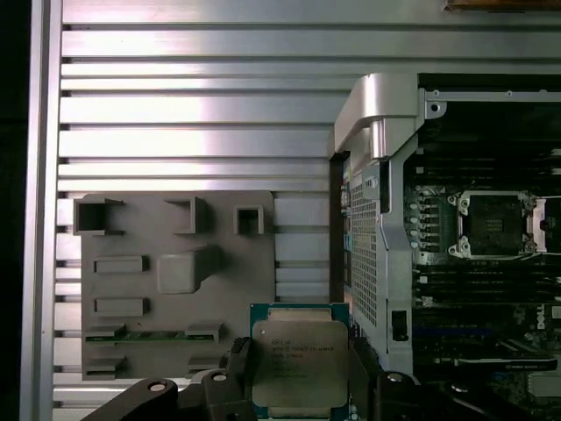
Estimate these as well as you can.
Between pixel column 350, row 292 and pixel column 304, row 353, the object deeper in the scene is pixel column 350, row 292.
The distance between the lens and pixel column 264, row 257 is 0.391 m.
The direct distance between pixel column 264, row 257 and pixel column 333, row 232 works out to 0.082 m.
